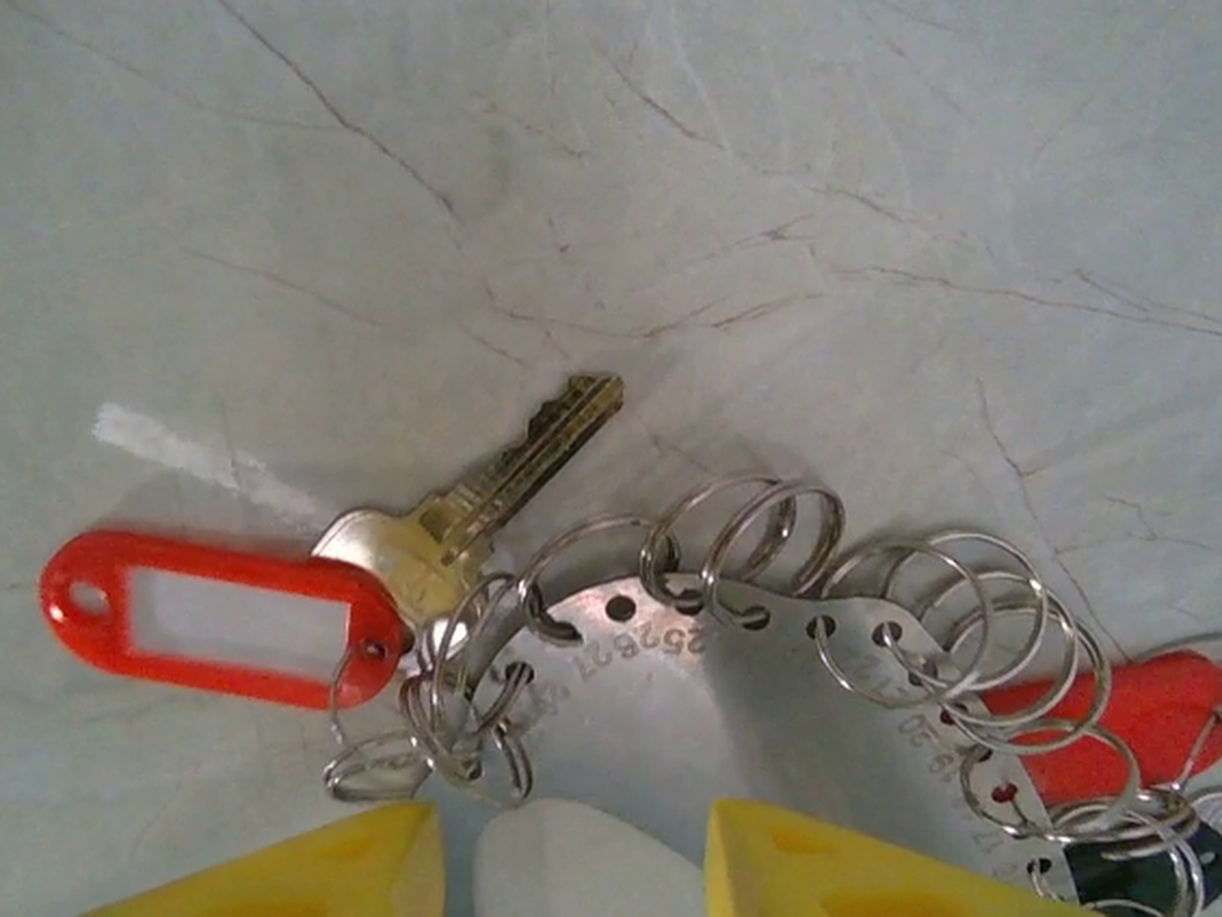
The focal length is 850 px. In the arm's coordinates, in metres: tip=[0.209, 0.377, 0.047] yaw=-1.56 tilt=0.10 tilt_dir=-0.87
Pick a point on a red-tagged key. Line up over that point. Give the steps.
Red-tagged key: pixel (210, 617)
Spot straight below the gripper: (551, 667)
Offset right in the image ~ -0.047 m
Offset up in the image ~ 0.012 m
Image right, in the arm's axes = (cos(yaw), sin(yaw)) = (cos(-1.56), sin(-1.56)) = (0.011, -1.000)
Image up, in the arm's axes = (-sin(yaw), cos(yaw)) = (1.000, 0.011)
Move = offset right * image right + offset up * image up = -0.047 * (0.011, -1.000) + 0.012 * (1.000, 0.011) = (0.011, 0.047) m
New position = tip + move = (0.209, 0.377) + (0.011, 0.047) = (0.220, 0.424) m
Length of the move = sqrt(0.011**2 + 0.047**2) = 0.048 m
Lined up already (within 0.02 m)? 0.048 >= 0.02, so no
